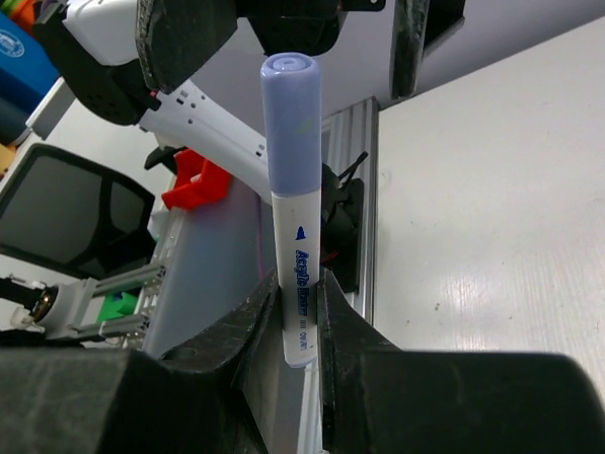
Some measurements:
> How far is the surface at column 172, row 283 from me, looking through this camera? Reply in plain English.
Around 85.5 cm.
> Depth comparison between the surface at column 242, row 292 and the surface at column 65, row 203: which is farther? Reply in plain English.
The surface at column 65, row 203 lies farther out.
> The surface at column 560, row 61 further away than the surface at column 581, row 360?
Yes.
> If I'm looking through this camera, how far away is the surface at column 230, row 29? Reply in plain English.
14.5 cm or so.
